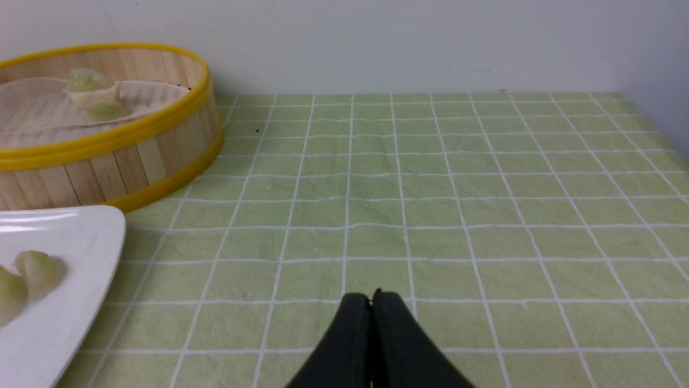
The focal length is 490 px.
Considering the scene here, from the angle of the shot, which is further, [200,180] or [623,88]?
[623,88]

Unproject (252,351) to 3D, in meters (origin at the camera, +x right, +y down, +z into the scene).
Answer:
(-0.062, 0.091, 0.298)

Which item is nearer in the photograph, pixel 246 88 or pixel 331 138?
pixel 331 138

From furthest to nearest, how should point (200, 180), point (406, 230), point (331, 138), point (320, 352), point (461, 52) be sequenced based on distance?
point (461, 52) > point (331, 138) > point (200, 180) > point (406, 230) > point (320, 352)

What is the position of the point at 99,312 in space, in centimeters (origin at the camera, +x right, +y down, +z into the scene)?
(-16.9, 7.3, 32.6)

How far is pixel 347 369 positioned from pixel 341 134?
0.458m

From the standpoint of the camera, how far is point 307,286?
1.120ft

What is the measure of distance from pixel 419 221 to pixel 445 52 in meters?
0.270

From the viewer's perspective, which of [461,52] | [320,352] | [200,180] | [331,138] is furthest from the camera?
[461,52]

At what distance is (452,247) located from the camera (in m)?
0.372

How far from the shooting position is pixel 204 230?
0.394 m

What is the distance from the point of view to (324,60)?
592mm

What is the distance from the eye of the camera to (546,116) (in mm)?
551

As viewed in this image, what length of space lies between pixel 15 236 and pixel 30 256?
0.180 feet

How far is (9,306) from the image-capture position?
1.036 ft

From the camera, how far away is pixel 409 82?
60.3cm

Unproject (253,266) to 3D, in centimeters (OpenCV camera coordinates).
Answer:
(-7.4, 4.7, 35.9)

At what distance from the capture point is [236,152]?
19.63 inches

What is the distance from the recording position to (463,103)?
585 mm

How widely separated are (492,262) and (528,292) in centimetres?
3.5

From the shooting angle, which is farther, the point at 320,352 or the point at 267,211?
the point at 267,211

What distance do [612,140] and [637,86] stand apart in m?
0.142

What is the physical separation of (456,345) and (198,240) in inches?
8.35
